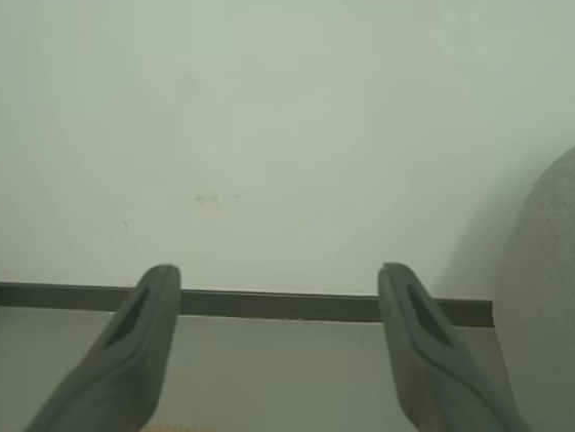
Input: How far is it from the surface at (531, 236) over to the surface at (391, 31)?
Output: From the surface at (531, 236) to the surface at (391, 31) it is 9.3 inches.
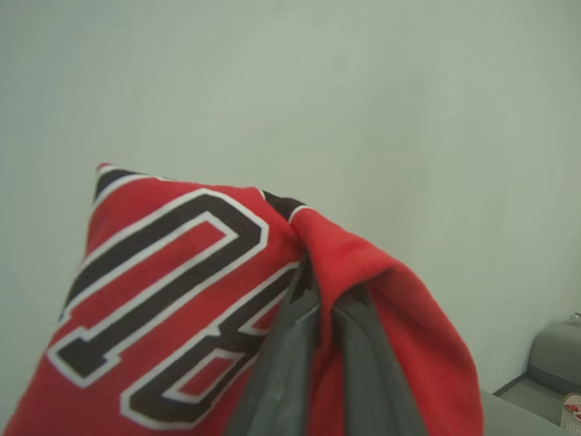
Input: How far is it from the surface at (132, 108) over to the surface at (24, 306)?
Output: From the surface at (132, 108) to the surface at (24, 306) it is 9.5 inches.
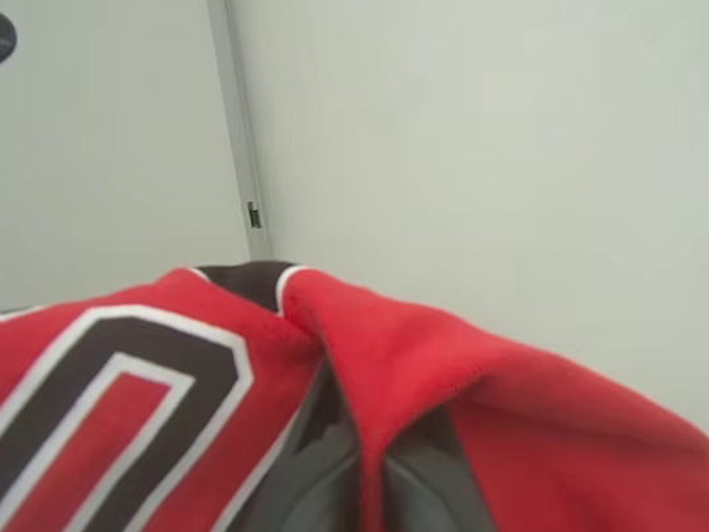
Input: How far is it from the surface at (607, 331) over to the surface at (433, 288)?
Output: From the surface at (607, 331) to the surface at (433, 288) it is 8.4 inches.
